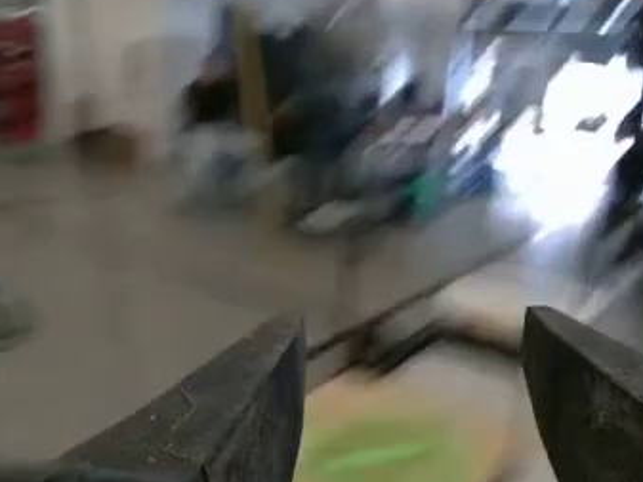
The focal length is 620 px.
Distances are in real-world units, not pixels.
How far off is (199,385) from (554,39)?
456.4cm

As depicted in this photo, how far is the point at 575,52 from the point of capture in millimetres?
4083

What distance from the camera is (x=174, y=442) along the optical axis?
0.06 meters

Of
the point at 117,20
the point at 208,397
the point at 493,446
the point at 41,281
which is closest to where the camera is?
the point at 208,397

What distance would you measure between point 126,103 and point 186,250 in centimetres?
167.3

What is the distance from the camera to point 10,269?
354.1 cm

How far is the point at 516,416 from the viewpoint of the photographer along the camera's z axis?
2.233 ft

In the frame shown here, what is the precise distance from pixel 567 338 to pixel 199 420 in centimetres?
5.3

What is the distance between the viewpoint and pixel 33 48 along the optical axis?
198.20 inches

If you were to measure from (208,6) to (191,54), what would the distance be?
38.1 cm

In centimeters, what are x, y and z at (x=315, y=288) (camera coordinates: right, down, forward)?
(-2.5, 26.7, 350.3)

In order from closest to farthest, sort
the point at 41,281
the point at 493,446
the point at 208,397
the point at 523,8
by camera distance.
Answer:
the point at 208,397 < the point at 493,446 < the point at 41,281 < the point at 523,8

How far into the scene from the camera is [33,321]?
2927mm

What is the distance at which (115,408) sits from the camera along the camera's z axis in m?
2.25

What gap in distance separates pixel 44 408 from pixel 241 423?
7.989ft

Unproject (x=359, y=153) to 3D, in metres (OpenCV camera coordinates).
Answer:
(0.286, -0.641, 4.493)

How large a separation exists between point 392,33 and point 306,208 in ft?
4.63

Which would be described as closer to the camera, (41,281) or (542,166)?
(41,281)

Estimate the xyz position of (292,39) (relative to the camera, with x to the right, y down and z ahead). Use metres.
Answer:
(-0.190, -1.393, 4.249)

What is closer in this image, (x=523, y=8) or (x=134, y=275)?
(x=134, y=275)

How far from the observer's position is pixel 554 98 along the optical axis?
4.20 meters

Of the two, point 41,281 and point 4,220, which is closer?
point 41,281

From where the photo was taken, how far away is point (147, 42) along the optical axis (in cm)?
486.6
